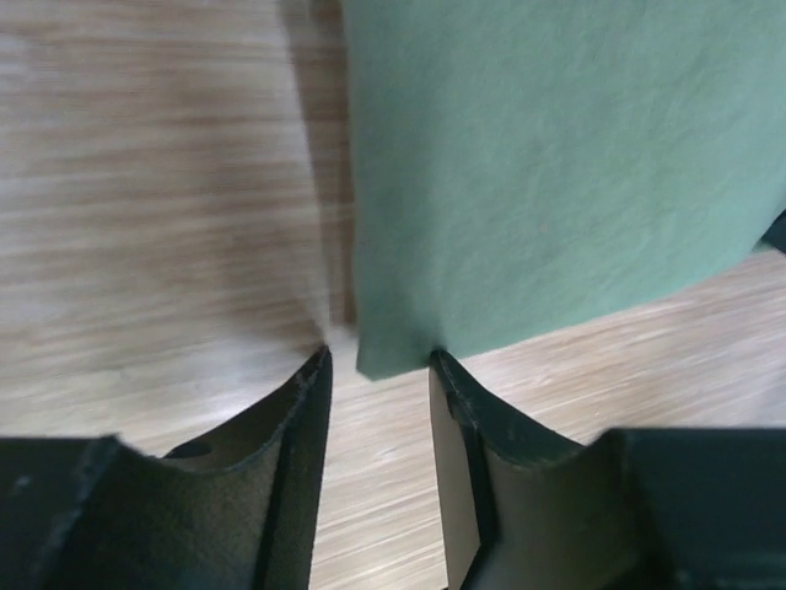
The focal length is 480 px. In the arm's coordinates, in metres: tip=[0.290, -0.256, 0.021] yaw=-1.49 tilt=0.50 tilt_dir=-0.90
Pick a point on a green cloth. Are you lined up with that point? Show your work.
Green cloth: pixel (566, 160)
Spot straight below the gripper: (379, 350)
Offset right in the picture ≈ 0.059 m
Offset up in the picture ≈ 0.053 m
Picture right, in the arm's axes = (cos(yaw), sin(yaw)) = (cos(-1.49), sin(-1.49)) = (0.081, -0.997)
Picture up, in the arm's axes = (-sin(yaw), cos(yaw)) = (0.997, 0.081)
Move = offset right · picture right + offset up · picture up = 0.059 · (0.081, -0.997) + 0.053 · (0.997, 0.081) = (0.058, -0.055) m
New position = tip + move = (0.290, -0.256) + (0.058, -0.055) = (0.348, -0.311) m
Length of the move = √(0.058² + (-0.055)²) = 0.080 m
Lined up (within 0.02 m)? 0.080 ≥ 0.02, so no
